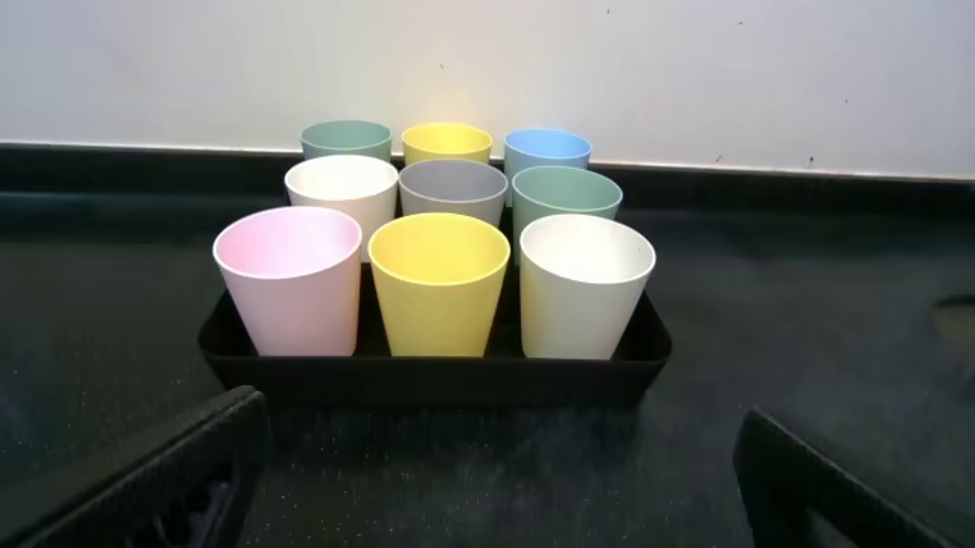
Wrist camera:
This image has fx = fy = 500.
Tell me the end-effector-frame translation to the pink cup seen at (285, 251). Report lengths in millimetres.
left by 125 millimetres, down by 43 millimetres, forward by 188 millimetres
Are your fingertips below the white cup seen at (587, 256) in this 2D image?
yes
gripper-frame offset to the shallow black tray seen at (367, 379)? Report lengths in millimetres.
left by 68 millimetres, down by 95 millimetres, forward by 139 millimetres
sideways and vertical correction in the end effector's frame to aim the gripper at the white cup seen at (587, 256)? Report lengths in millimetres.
right by 54 millimetres, down by 51 millimetres
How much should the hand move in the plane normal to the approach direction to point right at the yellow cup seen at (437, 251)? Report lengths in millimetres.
left by 36 millimetres, down by 45 millimetres
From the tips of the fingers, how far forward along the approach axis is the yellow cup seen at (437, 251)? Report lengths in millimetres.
198 millimetres
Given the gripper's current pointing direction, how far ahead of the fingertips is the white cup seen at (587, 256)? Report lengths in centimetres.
21.0 centimetres
